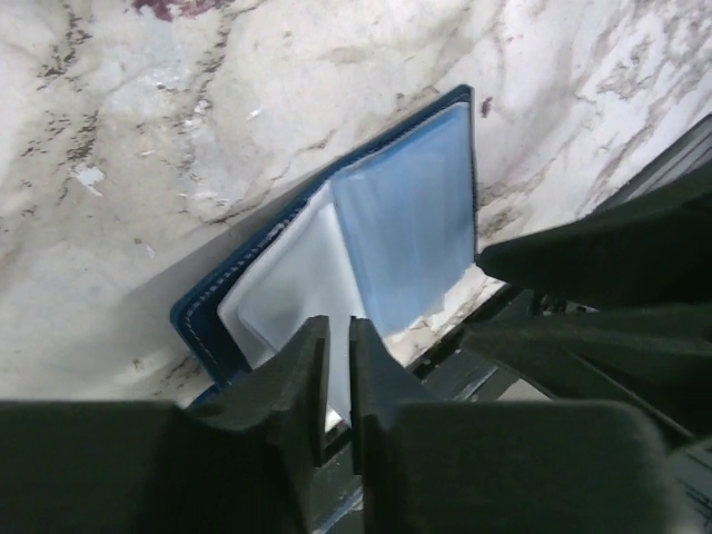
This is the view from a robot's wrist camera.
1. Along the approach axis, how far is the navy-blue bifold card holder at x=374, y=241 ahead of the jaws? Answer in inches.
1.8 in.
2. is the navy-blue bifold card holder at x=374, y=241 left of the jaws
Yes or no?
No.
